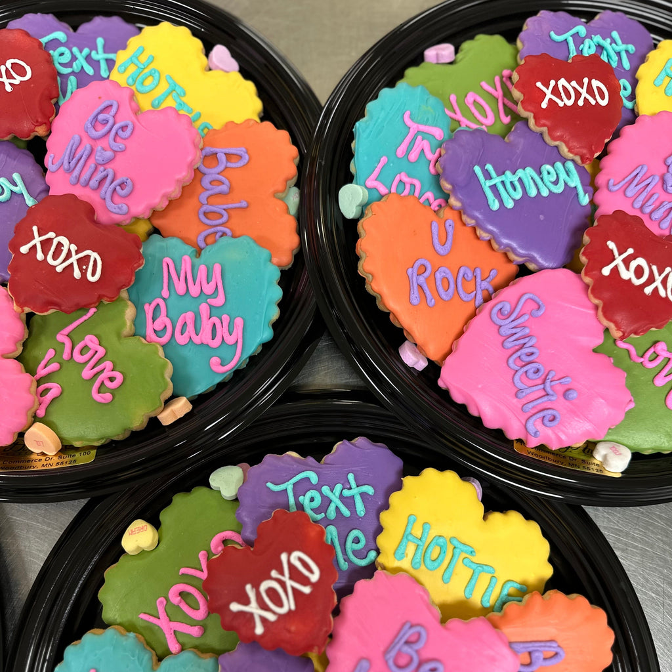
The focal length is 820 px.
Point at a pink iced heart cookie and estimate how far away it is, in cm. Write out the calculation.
Position in the image: (538, 364)
Opposite edges: (484, 305), (603, 436)
Apparent size = √((603 - 484)² + (436 - 305)²) = 177 px
True size ≈ 8.7 cm
Depth = focal length · true size / apparent size = 820 · 8.7 / 177 = 40.3 cm
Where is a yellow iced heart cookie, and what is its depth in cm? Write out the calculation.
Position in the image: (460, 546)
Opposite edges: (388, 509), (542, 588)
Apparent size = √((542 - 388)² + (588 - 509)²) = 173 px
True size ≈ 8.6 cm
Depth = focal length · true size / apparent size = 820 · 8.6 / 173 = 40.8 cm
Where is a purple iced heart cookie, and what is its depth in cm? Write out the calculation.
Position in the image: (327, 500)
Opposite edges: (241, 485), (385, 508)
Apparent size = √((385 - 241)² + (508 - 485)²) = 146 px
True size ≈ 7.4 cm
Depth = focal length · true size / apparent size = 820 · 7.4 / 146 = 41.6 cm
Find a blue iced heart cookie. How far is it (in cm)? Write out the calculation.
Position in the image: (205, 306)
Opposite edges: (185, 396), (222, 237)
Apparent size = √((222 - 185)² + (396 - 237)²) = 163 px
True size ≈ 8.4 cm
Depth = focal length · true size / apparent size = 820 · 8.4 / 163 = 42.3 cm
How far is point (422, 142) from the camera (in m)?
0.432
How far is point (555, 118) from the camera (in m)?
0.424
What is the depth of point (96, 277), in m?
0.399
